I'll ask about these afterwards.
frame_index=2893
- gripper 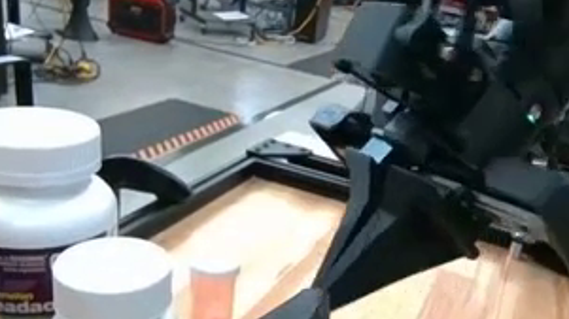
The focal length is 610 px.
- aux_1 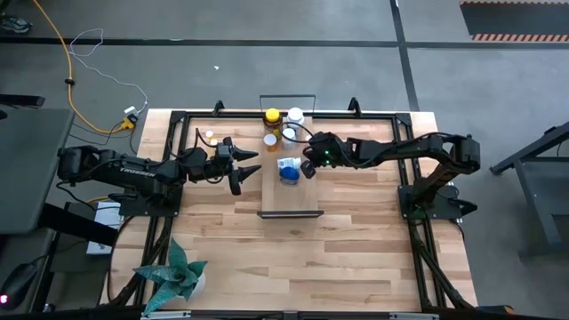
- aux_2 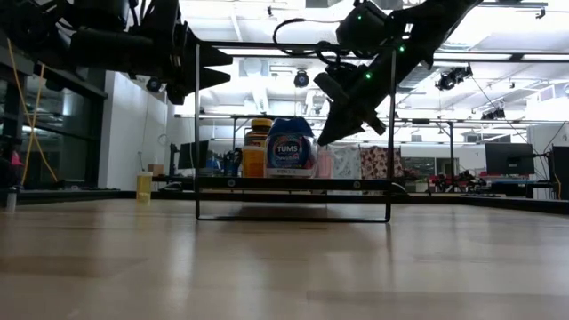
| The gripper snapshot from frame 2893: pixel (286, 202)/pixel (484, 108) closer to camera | pixel (484, 108) |
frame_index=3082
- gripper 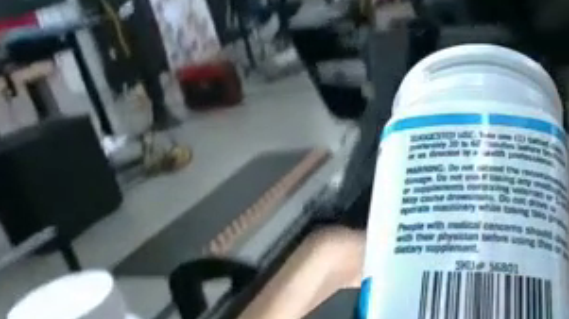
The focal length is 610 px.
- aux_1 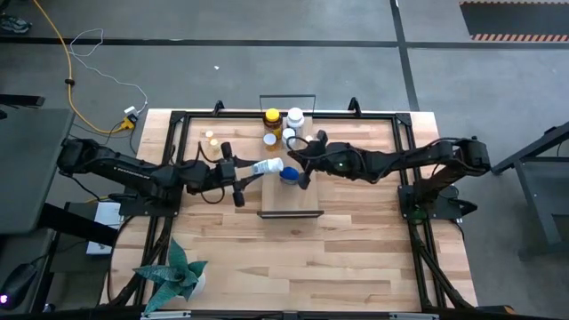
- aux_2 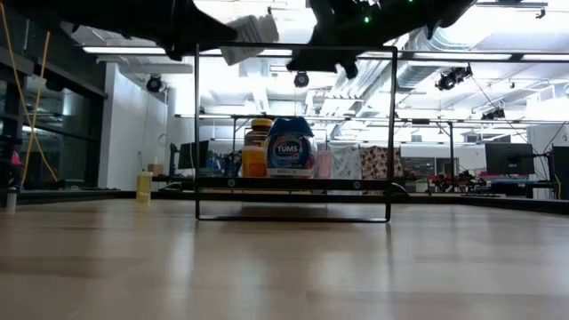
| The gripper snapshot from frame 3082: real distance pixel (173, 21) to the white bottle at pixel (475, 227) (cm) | 559.9 |
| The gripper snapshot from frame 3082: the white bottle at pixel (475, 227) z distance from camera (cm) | 8.6 |
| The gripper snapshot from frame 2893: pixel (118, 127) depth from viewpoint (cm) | 321.5 |
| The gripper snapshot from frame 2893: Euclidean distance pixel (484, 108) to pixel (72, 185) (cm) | 18.0 |
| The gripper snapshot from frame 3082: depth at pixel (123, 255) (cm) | 298.2 |
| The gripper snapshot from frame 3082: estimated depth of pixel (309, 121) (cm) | 430.3 |
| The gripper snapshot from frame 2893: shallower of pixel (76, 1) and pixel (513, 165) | pixel (513, 165) |
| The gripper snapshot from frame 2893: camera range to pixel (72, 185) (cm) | 27.8 |
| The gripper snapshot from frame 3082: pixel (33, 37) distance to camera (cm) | 401.5 |
